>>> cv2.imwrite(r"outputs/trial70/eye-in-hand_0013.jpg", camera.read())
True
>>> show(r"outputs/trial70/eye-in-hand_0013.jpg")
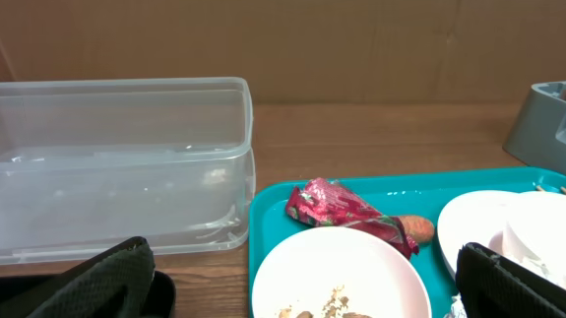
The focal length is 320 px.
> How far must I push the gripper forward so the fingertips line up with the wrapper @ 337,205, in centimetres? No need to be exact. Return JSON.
{"answer_cm": 19}
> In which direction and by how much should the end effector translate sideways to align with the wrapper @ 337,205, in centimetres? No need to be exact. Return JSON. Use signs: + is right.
{"right_cm": 3}
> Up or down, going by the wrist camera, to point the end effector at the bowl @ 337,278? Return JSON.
{"answer": "down"}
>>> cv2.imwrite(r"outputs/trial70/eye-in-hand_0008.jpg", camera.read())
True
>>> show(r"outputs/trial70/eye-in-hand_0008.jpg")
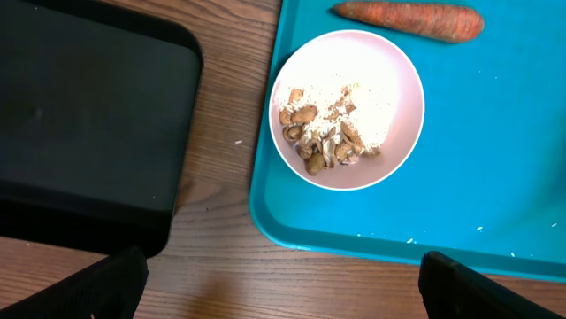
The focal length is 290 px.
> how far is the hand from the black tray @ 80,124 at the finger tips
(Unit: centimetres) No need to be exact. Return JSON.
{"answer_cm": 24}
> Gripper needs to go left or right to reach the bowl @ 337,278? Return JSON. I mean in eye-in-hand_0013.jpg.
{"answer": "right"}
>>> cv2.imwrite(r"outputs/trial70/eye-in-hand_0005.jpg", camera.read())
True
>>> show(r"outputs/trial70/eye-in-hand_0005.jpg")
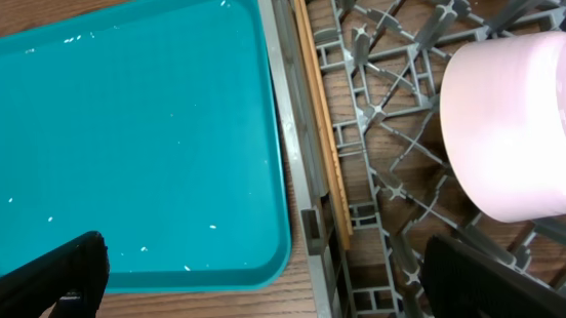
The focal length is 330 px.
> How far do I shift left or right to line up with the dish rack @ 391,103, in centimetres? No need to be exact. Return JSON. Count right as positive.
{"right_cm": 11}
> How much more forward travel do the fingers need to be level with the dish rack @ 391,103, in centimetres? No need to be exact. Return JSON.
{"answer_cm": 21}
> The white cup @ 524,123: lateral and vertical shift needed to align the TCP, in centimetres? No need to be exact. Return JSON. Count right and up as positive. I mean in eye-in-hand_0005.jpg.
{"right_cm": 13, "up_cm": 1}
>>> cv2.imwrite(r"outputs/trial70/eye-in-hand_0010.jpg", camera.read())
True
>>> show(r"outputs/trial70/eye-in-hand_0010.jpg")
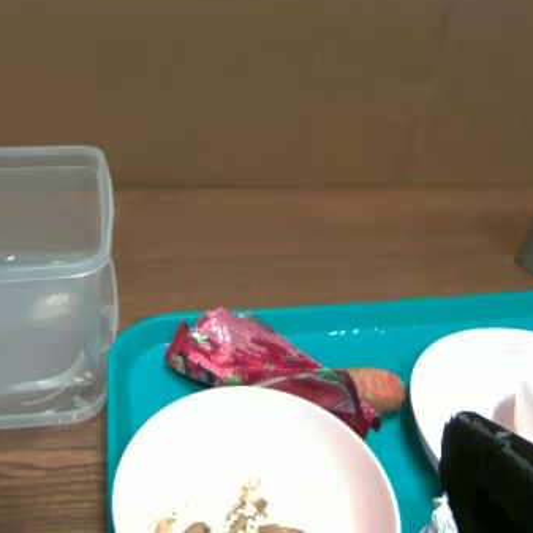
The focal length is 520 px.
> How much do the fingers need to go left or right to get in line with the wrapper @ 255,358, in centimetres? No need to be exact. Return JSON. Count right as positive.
{"right_cm": 3}
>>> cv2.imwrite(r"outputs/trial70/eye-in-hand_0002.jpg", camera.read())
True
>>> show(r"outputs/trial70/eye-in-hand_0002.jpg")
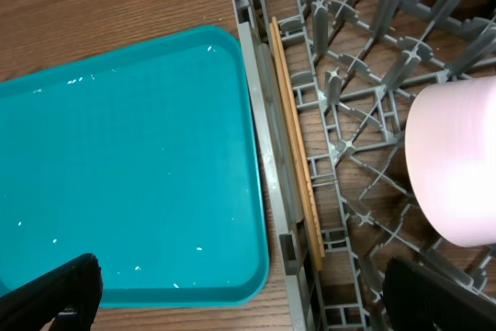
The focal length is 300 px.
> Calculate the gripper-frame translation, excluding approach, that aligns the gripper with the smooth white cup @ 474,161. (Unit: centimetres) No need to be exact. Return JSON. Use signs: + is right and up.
{"right_cm": 13, "up_cm": 0}
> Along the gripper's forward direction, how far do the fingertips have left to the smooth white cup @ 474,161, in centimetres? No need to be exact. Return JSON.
{"answer_cm": 8}
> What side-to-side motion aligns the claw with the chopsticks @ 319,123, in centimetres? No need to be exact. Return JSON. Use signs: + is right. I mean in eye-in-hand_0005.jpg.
{"right_cm": 4}
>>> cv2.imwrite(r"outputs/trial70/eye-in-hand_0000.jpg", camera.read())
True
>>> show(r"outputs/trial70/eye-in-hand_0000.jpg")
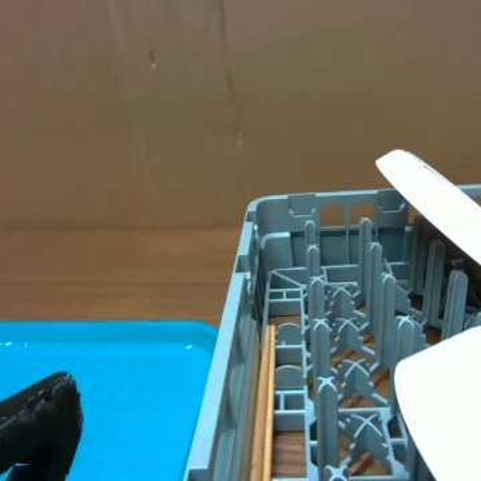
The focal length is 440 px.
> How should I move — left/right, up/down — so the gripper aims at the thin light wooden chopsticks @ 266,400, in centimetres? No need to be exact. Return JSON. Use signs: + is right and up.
{"right_cm": -1, "up_cm": -16}
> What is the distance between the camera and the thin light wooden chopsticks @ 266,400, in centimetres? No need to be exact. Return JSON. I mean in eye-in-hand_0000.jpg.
{"answer_cm": 30}
